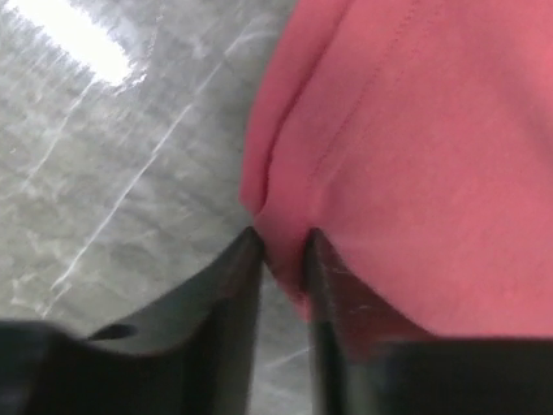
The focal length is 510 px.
Operator: For the log: distance between the spot at (x=13, y=221) and the spot at (x=504, y=308) (millimeters)? A rough figure will do. Spell it out.
Robot: one hundred fifty-four millimetres
Operator: What's the depth to the spot at (x=277, y=142) (millimeters)? A rough figure will do. Spell it out.
Robot: one hundred thirty-eight millimetres
Operator: At what distance from the camera does the spot at (x=446, y=314) appear (millimeters)? A rough figure will do. Spell it out.
Robot: one hundred sixty-seven millimetres
Operator: Is the spot at (x=13, y=221) nearer the camera than the spot at (x=488, y=13) is?
Robot: no
